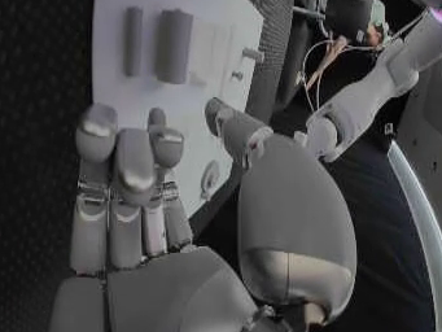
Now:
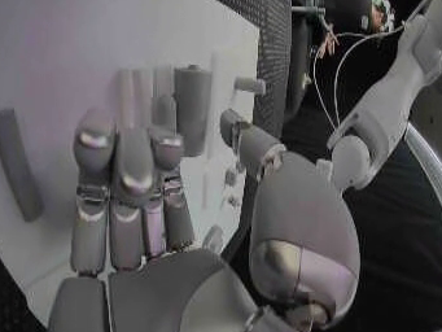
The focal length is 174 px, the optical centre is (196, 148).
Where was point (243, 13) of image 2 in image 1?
[250, 0]
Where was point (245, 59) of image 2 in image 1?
[250, 37]
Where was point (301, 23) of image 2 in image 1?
[302, 24]
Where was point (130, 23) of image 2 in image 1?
out of view
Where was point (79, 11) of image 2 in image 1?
out of view
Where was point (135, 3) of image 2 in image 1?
out of view
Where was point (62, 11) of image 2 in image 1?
out of view
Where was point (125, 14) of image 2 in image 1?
out of view
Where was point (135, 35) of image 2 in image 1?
out of view
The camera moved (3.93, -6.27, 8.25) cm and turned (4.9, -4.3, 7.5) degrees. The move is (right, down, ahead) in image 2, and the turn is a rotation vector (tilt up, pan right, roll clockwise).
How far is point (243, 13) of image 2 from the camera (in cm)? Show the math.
Match in image 1: (250, 0)
Lens distortion: too large to triangulate
Depth ≈ 24.2 cm
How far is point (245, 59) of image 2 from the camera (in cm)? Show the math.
Match in image 1: (250, 37)
Lens distortion: too large to triangulate
Depth ≈ 26.8 cm
